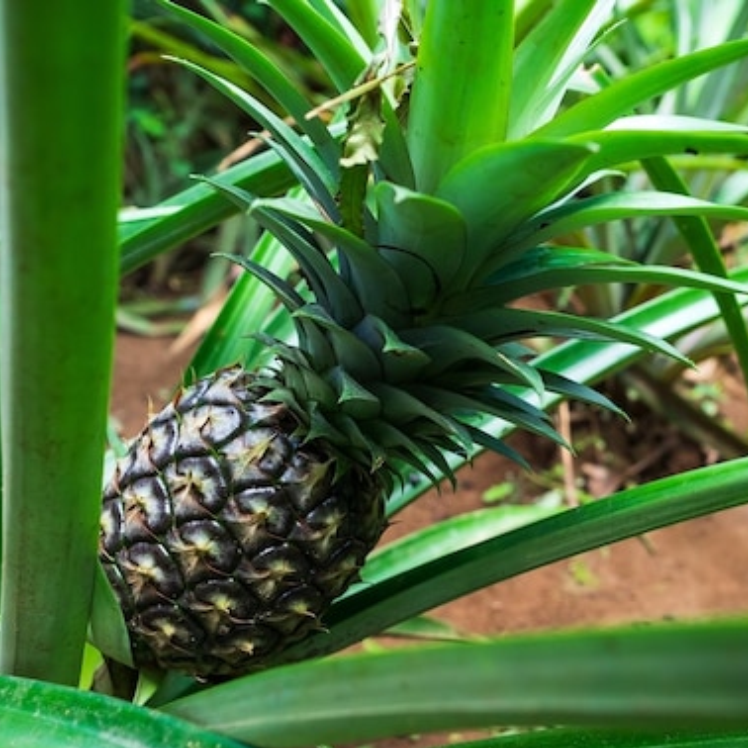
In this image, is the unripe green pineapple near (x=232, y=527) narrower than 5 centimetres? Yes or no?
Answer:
No
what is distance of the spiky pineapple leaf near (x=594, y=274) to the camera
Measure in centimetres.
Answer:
Approx. 46 centimetres
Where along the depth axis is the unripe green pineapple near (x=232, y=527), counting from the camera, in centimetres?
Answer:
Approx. 46 centimetres
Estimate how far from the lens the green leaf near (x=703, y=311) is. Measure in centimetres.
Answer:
Approx. 60 centimetres
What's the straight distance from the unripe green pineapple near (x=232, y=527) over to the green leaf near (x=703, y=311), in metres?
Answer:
Approx. 0.27 metres
